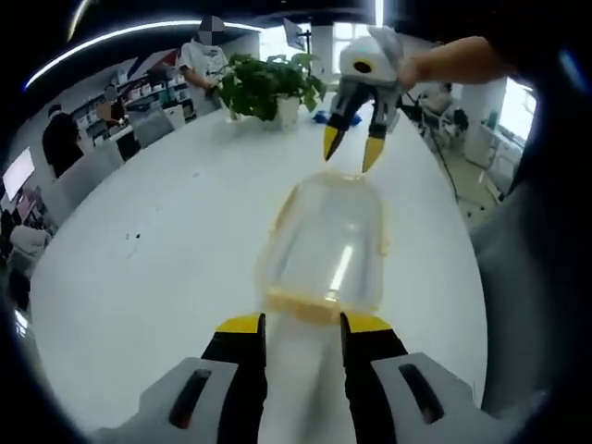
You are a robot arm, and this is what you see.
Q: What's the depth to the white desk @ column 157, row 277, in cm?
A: I'd estimate 21.7cm.
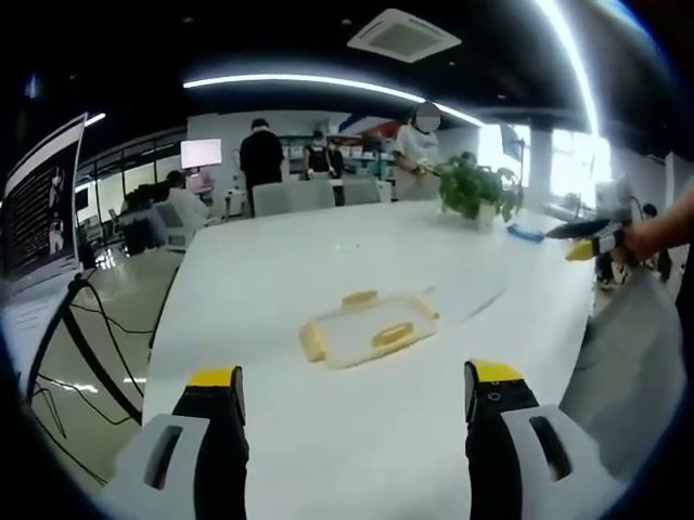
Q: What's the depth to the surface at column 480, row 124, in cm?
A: I'd estimate 435.5cm.
